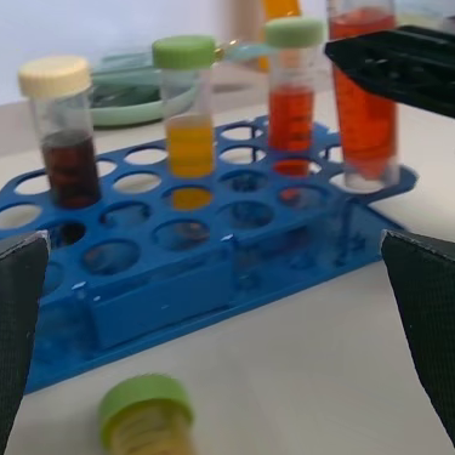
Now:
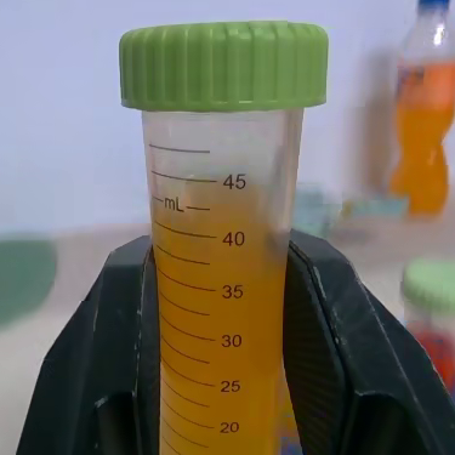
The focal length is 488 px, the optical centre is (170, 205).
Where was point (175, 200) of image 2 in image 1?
moved
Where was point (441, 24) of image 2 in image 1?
out of view
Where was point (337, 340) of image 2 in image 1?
on the gripper
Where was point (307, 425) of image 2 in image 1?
on the gripper
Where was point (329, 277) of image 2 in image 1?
on the gripper
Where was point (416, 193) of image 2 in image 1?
hidden
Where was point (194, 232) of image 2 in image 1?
moved
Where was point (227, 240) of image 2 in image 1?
moved
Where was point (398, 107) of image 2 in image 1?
out of view
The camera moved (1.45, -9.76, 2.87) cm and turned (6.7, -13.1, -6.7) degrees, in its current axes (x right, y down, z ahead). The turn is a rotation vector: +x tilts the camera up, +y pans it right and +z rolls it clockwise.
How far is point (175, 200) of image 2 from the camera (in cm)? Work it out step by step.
In image 1: it moved, so can't triangulate
Depth by eye ≈ 8.2 cm
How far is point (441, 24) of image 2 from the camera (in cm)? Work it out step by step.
In image 1: out of view, so can't triangulate
Depth by eye ≈ 51.6 cm
